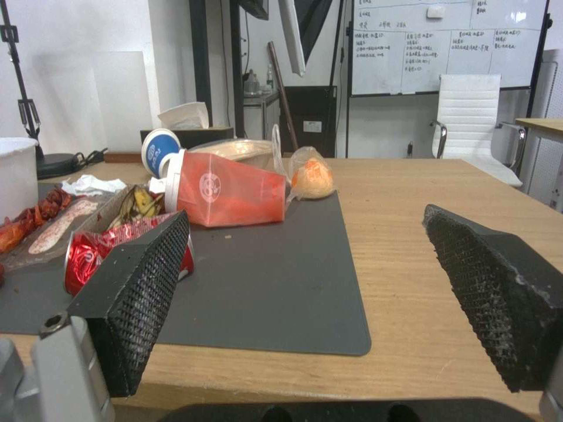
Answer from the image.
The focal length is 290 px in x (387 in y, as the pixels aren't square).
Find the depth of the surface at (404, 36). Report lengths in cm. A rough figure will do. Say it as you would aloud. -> Two hundred twenty-eight centimetres
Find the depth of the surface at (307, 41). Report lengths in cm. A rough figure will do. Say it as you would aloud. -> One hundred thirty centimetres
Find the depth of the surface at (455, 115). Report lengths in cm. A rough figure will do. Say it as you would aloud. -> Two hundred twenty-eight centimetres
